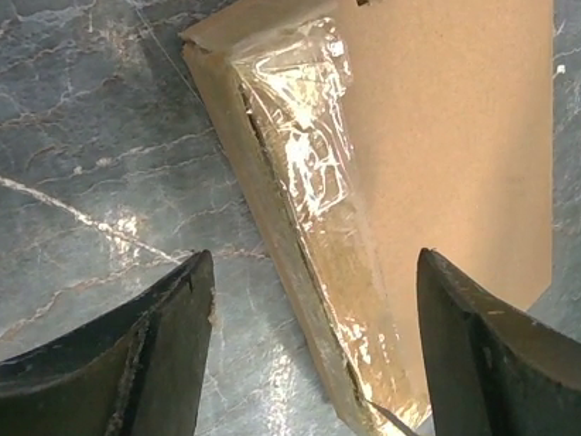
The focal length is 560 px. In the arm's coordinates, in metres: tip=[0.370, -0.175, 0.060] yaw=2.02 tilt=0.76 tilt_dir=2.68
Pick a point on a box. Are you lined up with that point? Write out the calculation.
Box: at (375, 85)
Spot straight below the gripper: (223, 201)
Offset right in the image ~ 0.034 m
Offset up in the image ~ 0.041 m
Image right, in the arm's axes = (cos(yaw), sin(yaw)) = (cos(2.02), sin(2.02)) = (-0.434, 0.901)
Image up, in the arm's axes = (-sin(yaw), cos(yaw)) = (-0.901, -0.434)
Move = offset right * image right + offset up * image up = 0.034 * (-0.434, 0.901) + 0.041 * (-0.901, -0.434) = (-0.052, 0.013) m
Goal = tip + move = (0.370, -0.175) + (-0.052, 0.013) = (0.318, -0.162) m
Distance to move = sqrt((-0.052)**2 + 0.013**2) = 0.054 m
Lined up (within 0.02 m)? 0.054 >= 0.02, so no
